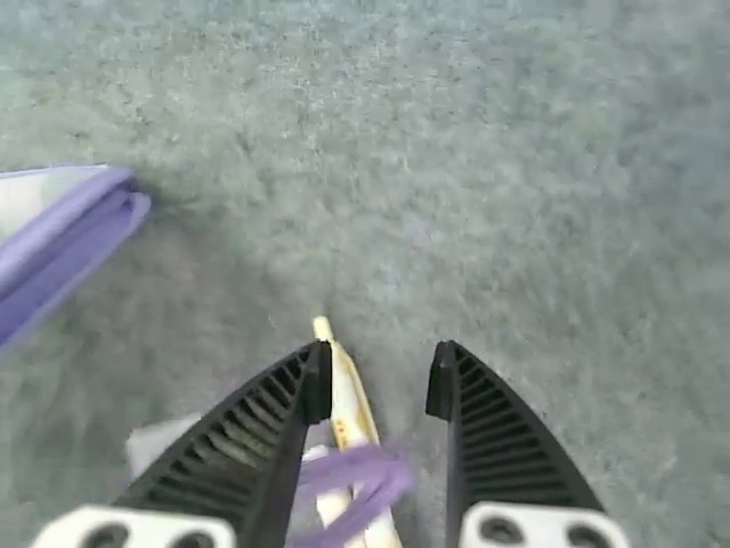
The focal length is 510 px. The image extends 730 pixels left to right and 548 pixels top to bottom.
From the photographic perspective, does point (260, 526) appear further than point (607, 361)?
No

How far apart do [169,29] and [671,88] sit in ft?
0.683

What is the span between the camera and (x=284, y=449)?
9.9cm

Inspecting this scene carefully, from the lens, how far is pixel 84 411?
19.8cm

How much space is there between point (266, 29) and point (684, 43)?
0.167m

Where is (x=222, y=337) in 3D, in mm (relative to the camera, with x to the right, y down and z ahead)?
(-58, 24, 197)

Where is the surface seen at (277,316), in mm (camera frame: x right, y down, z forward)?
(-37, 16, 196)

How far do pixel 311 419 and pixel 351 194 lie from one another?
0.104m

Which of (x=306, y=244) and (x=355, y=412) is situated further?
(x=306, y=244)

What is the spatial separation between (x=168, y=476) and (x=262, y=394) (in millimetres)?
29

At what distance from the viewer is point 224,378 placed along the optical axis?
19.4 centimetres

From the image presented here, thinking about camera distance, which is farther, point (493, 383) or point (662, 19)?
point (662, 19)

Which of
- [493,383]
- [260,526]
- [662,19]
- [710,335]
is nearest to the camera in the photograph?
[260,526]

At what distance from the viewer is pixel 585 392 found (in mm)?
176

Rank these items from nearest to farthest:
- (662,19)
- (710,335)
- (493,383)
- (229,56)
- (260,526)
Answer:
(260,526)
(493,383)
(710,335)
(662,19)
(229,56)

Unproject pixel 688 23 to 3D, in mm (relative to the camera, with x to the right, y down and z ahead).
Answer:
(120, -96, 197)

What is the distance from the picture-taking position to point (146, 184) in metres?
0.214

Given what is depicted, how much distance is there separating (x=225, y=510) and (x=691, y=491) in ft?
0.511

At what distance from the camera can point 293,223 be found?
0.664ft

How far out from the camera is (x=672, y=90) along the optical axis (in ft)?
0.632

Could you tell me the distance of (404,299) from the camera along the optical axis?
191 millimetres

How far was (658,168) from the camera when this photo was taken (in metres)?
0.188

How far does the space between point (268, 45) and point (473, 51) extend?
0.086m
